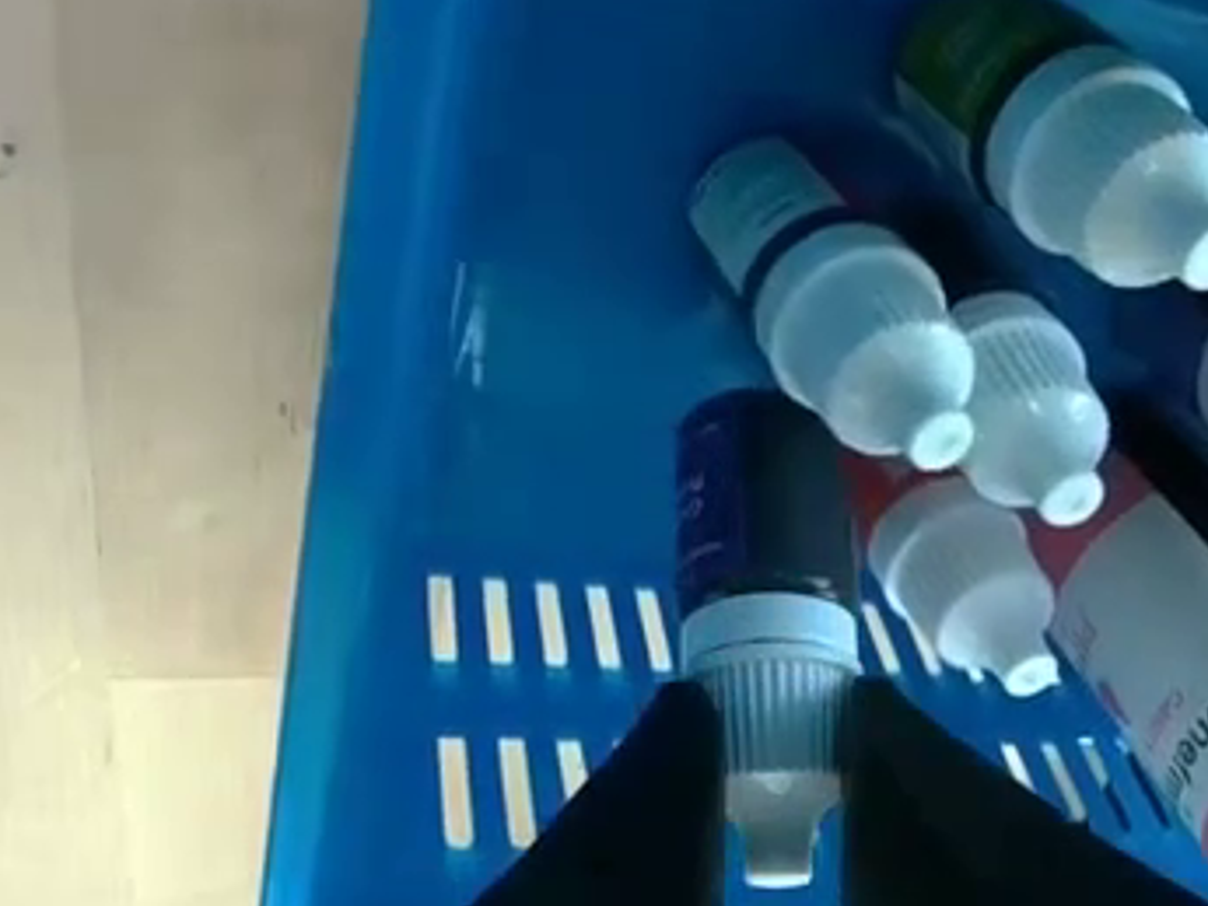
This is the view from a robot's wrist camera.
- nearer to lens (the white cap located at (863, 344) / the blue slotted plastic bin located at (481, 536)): the white cap
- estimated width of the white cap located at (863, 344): 1.5 centimetres
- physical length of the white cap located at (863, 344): 2.4 centimetres
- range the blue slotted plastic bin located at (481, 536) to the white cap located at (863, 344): 7.0 centimetres
